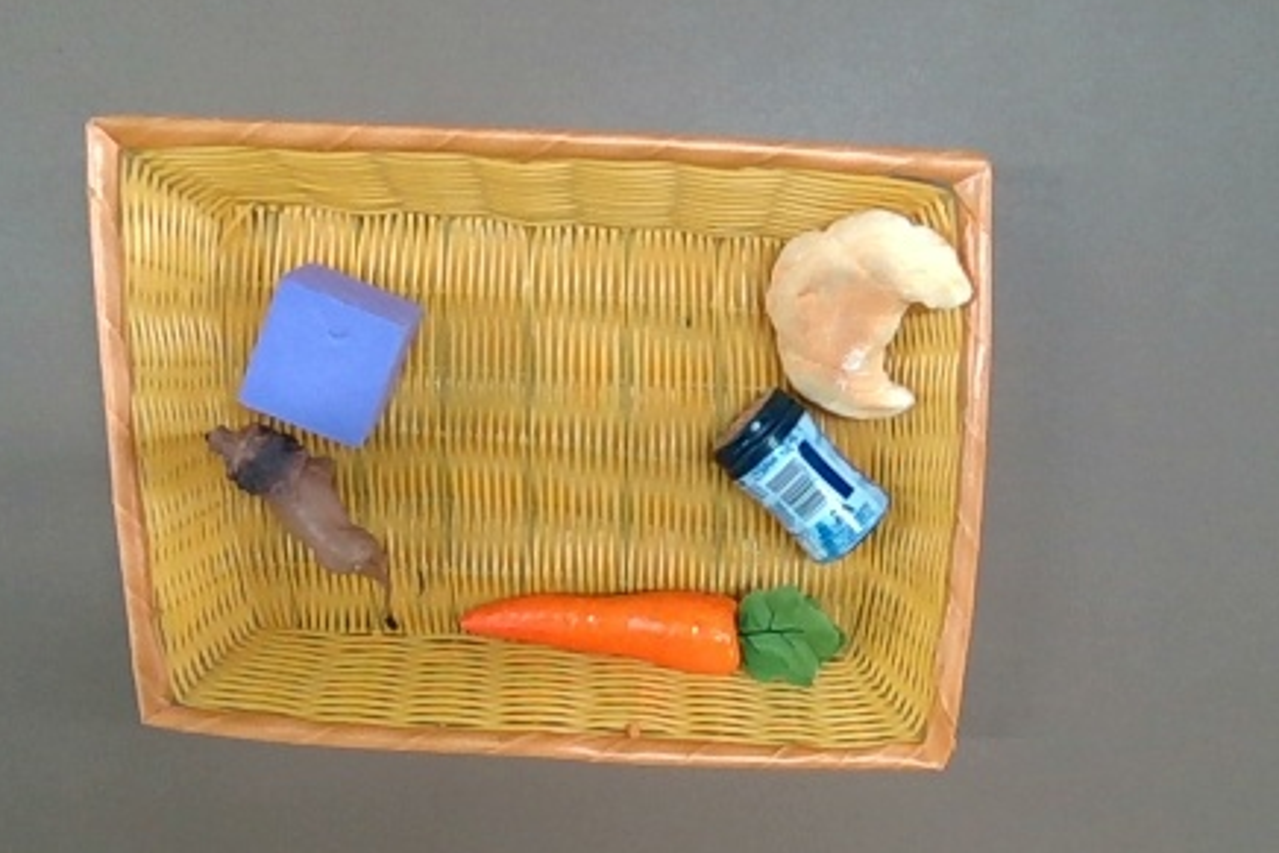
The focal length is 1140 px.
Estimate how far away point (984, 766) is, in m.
0.601
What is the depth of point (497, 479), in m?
0.573
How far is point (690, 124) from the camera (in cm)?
54.0
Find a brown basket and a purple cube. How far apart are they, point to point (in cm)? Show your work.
Brown basket: at (585, 271), depth ≈ 55.0 cm
Purple cube: at (338, 335), depth ≈ 50.2 cm
Offset across the image ≈ 11.4 cm
Depth offset = 55.0 − 50.2 = 4.8 cm
Total distance = √(offset across the image² + depth offset²) = √(11.4² + 4.8²) = 12.4 cm
